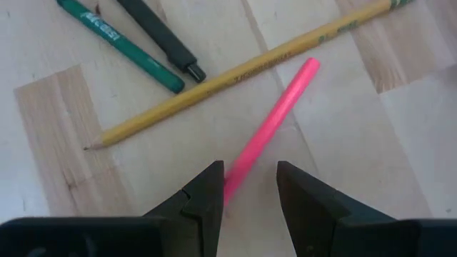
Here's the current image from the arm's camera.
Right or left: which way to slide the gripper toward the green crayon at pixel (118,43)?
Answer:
Left.
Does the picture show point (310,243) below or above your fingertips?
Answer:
Below.
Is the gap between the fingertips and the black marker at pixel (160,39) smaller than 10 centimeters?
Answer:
Yes.
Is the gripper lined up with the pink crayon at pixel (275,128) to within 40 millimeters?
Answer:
Yes.
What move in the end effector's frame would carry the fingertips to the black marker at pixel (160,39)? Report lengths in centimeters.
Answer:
Left by 4.5 centimeters, up by 5.7 centimeters, forward by 2.9 centimeters.
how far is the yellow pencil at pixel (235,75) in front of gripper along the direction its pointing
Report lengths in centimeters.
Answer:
Approximately 2.2 centimeters.
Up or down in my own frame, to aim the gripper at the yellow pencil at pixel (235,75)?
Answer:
Up.
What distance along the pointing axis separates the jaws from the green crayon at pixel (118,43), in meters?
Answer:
Approximately 0.028 meters.
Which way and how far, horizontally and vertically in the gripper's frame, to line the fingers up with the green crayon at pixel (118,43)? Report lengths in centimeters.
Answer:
Left by 6.6 centimeters, up by 5.5 centimeters.
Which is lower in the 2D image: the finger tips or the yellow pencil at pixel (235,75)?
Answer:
The finger tips.
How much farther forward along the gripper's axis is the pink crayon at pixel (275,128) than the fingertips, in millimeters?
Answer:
Approximately 12 millimeters.
